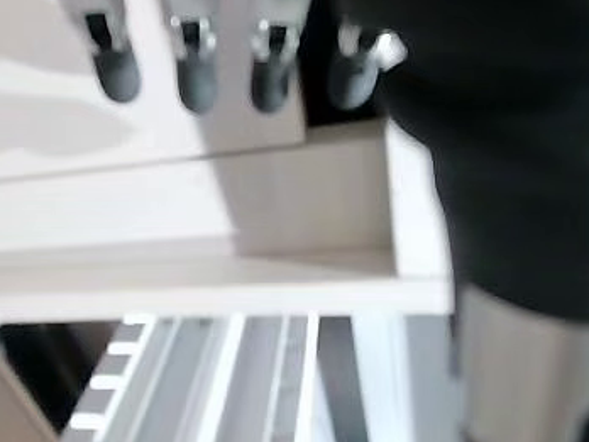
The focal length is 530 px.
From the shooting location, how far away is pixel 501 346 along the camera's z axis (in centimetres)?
6.5

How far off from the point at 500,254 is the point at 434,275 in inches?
5.14

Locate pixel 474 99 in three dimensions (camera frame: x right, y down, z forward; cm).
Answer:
(1.7, -1.2, 5.4)

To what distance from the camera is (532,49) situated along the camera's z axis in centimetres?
4.9

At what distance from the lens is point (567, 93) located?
49 mm

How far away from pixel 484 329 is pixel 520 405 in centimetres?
1.1

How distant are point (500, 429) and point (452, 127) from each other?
0.133 ft

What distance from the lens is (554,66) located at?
49mm

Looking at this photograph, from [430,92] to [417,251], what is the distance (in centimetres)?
13.1

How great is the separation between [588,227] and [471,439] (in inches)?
1.48

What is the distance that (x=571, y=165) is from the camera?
5.2cm

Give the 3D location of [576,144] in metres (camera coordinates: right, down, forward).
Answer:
(0.025, -0.007, 0.051)

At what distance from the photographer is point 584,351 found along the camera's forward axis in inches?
2.39

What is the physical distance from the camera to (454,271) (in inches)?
2.72

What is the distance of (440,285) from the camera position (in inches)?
7.47

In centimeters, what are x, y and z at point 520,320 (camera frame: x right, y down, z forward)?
(2.6, 1.2, 6.2)

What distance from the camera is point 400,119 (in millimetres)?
63
